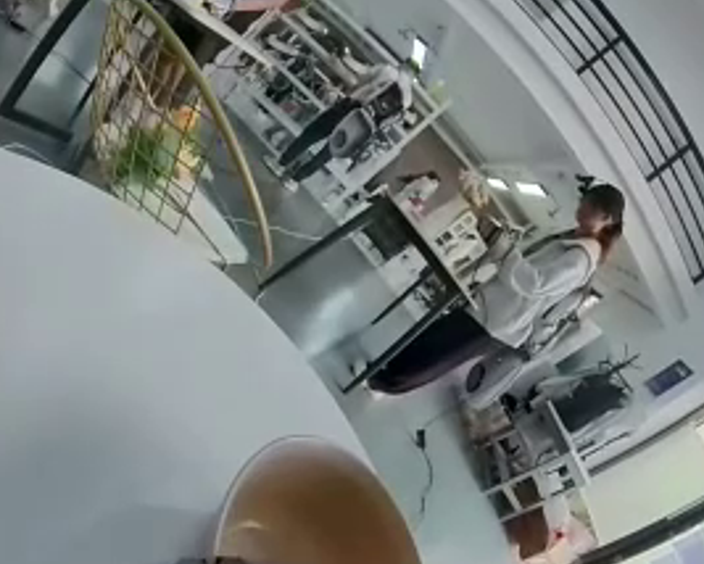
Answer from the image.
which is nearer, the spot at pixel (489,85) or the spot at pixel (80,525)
The spot at pixel (80,525)

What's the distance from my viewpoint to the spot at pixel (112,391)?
Around 14 centimetres

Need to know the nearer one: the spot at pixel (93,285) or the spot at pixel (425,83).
The spot at pixel (93,285)

